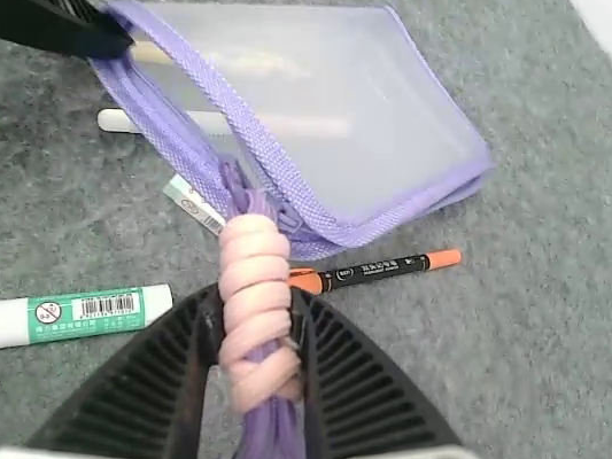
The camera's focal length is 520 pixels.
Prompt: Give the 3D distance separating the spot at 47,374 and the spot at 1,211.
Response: Estimated: 3.0 inches.

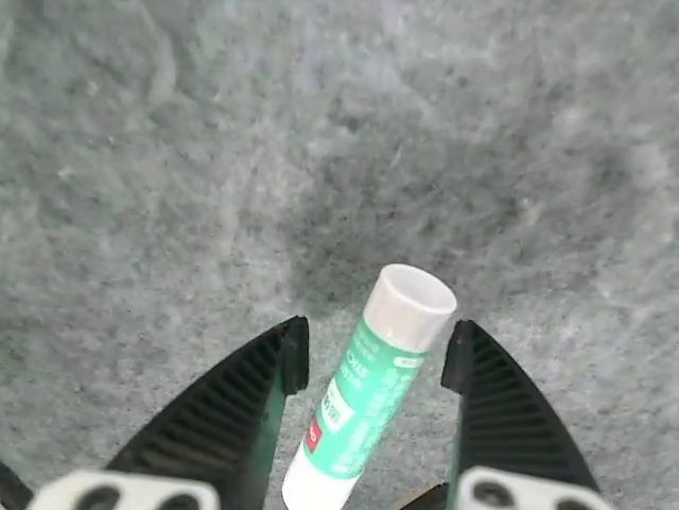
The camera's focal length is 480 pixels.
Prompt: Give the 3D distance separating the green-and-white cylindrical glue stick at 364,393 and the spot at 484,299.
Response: Estimated: 1.6 inches.

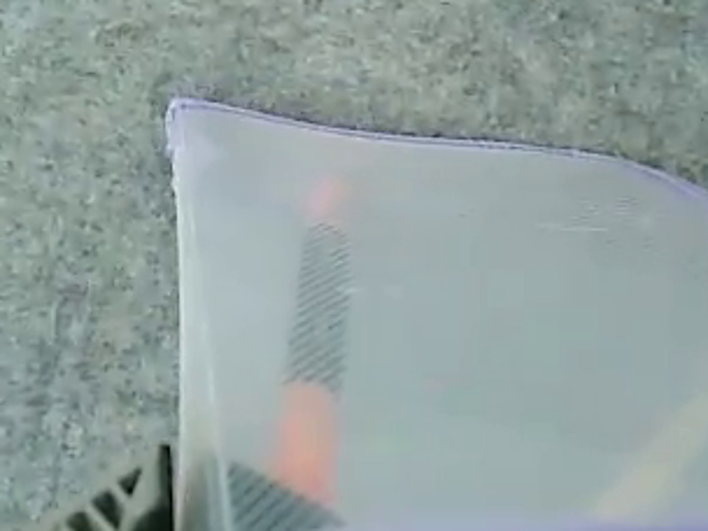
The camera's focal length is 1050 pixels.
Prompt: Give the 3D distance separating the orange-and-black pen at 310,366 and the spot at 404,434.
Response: Estimated: 1.1 inches.

